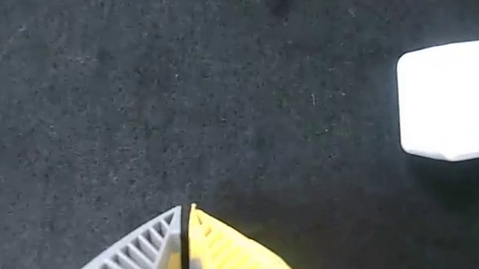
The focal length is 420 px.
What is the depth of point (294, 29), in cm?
14.2
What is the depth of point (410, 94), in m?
0.122
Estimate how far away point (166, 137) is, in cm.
14.2
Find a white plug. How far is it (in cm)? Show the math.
Position in the image: (457, 88)
Edges: (455, 43), (462, 159)
Span in the image = √((462 − 455)² + (159 − 43)²) = 116 px
Actual span ≈ 3.1 cm
Depth = focal length × actual span / span in the image = 420 × 3.1 / 116 = 11.2 cm
